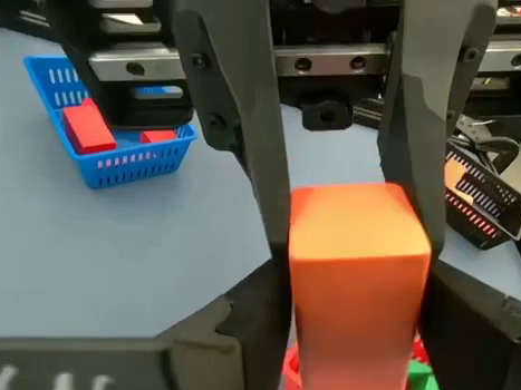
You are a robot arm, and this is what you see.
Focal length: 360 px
Is the red block at x=92, y=138 inside a full-height crop that spans from the image's right edge to the gripper?
Answer: no
If a point cloud filter discards everything nearer than a cutoff distance, which of the red block at x=92, y=138 or the orange-red block at x=359, y=244 could survive while the other is cut?
Answer: the red block
Moving at the same steady speed straight from the camera, which could the gripper reach first, the orange-red block at x=359, y=244 or the red block at x=92, y=138?
Answer: the orange-red block
Horizontally in the camera view, the space between the red block at x=92, y=138 and the orange-red block at x=359, y=244 lies on which side of the red block at x=92, y=138, right or left?
Answer: right
